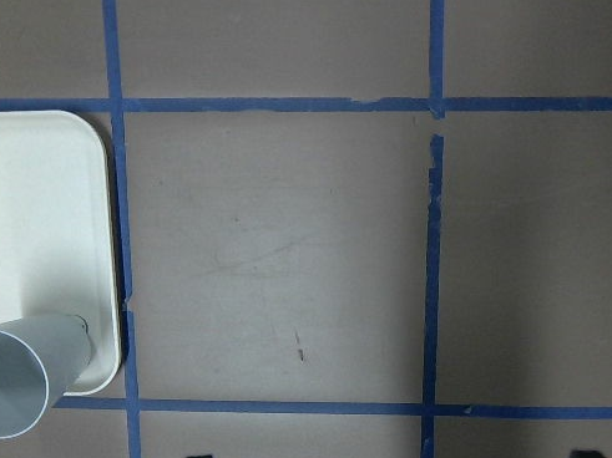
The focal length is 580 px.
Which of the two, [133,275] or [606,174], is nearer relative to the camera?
[606,174]

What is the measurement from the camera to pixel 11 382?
0.445 meters

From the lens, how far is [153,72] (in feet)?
1.449

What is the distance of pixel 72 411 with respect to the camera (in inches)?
19.02

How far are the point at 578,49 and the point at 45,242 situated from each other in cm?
42.4

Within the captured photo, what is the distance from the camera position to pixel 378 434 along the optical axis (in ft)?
1.507

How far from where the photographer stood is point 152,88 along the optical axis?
443 millimetres

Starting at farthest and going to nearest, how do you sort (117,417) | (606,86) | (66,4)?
(117,417) > (66,4) > (606,86)

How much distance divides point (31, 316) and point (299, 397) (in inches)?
8.41

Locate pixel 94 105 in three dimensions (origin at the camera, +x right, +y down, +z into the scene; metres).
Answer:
(-0.158, -0.092, 0.449)

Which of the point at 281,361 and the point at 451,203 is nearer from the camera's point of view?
the point at 451,203

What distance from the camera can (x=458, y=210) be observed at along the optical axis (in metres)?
0.431

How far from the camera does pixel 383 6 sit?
1.375ft

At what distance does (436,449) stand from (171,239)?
0.890ft

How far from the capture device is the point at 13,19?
1.468ft

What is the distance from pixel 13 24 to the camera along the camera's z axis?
0.448m

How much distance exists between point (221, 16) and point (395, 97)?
0.139 metres

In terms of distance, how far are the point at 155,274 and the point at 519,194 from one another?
0.939 feet

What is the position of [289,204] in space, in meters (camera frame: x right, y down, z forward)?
(-0.012, -0.018, 0.443)

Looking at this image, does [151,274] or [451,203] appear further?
[151,274]

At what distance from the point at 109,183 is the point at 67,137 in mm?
44

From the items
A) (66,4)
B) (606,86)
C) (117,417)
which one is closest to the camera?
(606,86)

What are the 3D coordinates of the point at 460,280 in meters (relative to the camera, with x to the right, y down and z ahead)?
(0.119, 0.040, 0.437)
